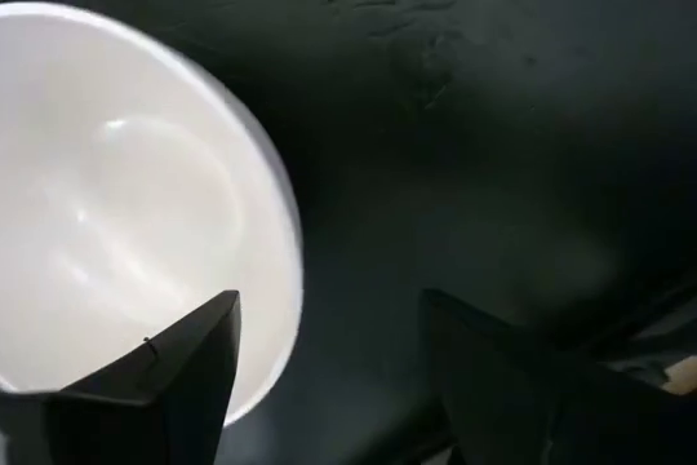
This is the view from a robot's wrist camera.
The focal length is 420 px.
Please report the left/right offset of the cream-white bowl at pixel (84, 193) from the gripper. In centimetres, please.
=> left: 10.6 centimetres
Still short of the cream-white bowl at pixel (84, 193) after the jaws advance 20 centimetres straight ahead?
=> no
